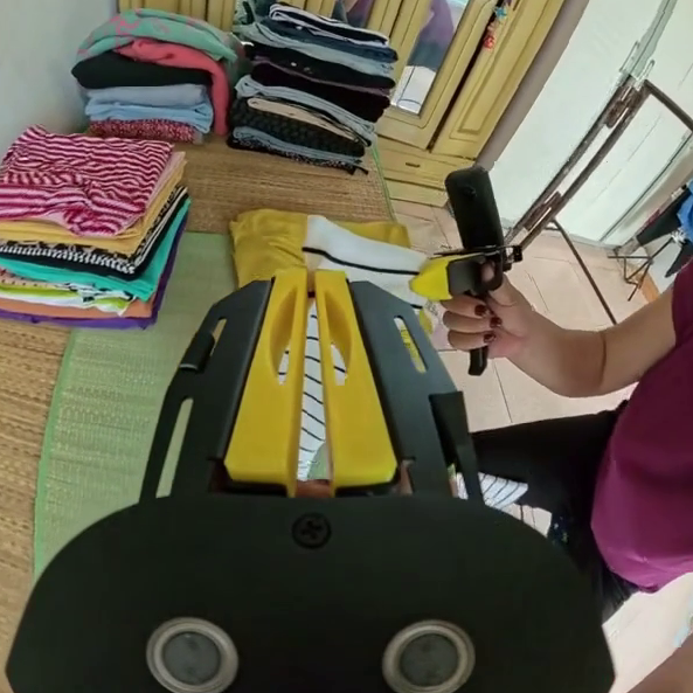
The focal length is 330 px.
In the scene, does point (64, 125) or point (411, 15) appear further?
point (411, 15)

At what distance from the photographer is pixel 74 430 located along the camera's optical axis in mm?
633

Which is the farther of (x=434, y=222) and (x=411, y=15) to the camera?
(x=434, y=222)

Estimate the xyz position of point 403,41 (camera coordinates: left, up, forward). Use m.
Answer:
(-0.422, 1.844, 1.450)

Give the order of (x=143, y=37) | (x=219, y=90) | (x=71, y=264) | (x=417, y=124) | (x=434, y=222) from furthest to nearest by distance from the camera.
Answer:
(x=434, y=222) → (x=417, y=124) → (x=219, y=90) → (x=143, y=37) → (x=71, y=264)

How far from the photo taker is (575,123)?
79.24 inches

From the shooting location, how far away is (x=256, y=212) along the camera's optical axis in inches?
40.81

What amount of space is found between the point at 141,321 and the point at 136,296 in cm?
11.5

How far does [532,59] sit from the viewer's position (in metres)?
1.592

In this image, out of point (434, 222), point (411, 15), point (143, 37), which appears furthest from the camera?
point (434, 222)

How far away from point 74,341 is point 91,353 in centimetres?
6.9

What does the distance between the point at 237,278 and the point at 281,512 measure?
985 millimetres

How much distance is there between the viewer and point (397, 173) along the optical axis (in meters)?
2.409

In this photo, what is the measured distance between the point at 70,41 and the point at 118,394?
1563 mm

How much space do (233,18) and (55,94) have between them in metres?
0.997

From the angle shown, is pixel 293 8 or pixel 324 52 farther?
pixel 324 52

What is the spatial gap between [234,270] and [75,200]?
1.742 feet

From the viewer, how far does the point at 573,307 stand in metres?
3.093

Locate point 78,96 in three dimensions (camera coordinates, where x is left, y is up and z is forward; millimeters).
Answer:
(1208, 1080, 862)

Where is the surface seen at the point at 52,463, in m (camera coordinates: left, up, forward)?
(0.694, -0.327, 0.579)

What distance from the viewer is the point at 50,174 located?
0.490 m

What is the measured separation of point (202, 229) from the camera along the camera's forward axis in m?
0.995

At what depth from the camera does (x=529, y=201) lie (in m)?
2.827
